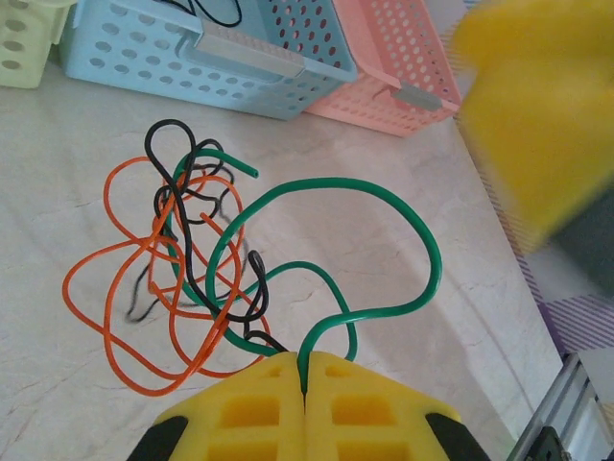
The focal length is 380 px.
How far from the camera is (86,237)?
0.217m

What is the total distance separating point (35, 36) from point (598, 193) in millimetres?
241

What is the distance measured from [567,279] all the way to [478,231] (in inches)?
8.36

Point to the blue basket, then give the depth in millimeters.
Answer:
(145, 67), 243 millimeters

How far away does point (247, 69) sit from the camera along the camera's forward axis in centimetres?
26.4

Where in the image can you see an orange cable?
[67, 289]

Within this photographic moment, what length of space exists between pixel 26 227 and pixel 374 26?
1.677 ft

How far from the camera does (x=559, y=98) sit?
80 mm

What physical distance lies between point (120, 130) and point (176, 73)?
0.054 m

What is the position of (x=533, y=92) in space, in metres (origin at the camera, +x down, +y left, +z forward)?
(-0.031, -0.052, 0.084)

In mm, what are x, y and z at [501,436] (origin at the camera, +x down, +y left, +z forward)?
(222, -217, 404)

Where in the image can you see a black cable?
[185,212]

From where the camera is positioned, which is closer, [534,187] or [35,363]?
[534,187]

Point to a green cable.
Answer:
(336, 181)

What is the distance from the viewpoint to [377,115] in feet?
1.361

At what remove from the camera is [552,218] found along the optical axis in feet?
0.294

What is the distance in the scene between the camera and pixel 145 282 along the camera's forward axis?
0.749ft

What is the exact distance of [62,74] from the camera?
240mm

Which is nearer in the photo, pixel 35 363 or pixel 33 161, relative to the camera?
pixel 35 363

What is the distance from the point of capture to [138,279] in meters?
0.226
